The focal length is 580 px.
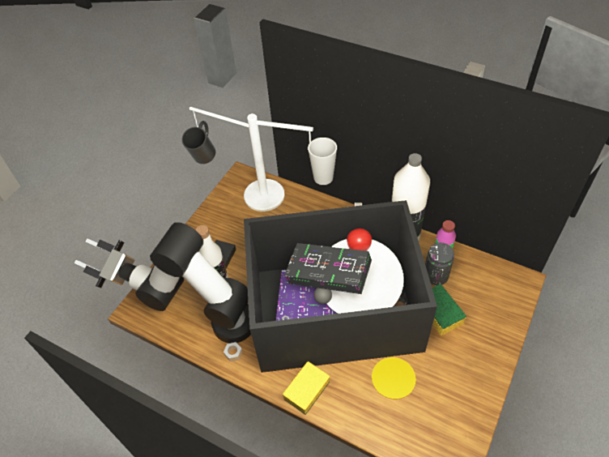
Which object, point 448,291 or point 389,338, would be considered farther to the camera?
point 448,291

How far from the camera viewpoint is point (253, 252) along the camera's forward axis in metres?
1.453

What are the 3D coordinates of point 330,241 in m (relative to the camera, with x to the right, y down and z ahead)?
(0.066, 0.035, 1.499)

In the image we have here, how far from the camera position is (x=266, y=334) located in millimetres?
1249

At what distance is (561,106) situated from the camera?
55.74 inches

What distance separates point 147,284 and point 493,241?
43.86 inches

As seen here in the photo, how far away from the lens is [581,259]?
8.288 ft

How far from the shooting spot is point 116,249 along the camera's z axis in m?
1.491

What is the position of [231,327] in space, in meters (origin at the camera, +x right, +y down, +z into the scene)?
(-0.174, 0.236, 1.383)

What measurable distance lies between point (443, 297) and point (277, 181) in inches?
24.16

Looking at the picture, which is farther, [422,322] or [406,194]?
[406,194]

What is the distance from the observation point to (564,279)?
2.471 meters

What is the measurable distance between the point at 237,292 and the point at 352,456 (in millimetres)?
1014

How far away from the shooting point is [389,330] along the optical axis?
129.7cm

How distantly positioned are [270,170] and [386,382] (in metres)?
1.747

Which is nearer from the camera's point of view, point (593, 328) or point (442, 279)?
point (442, 279)

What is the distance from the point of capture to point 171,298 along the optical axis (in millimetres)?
1424

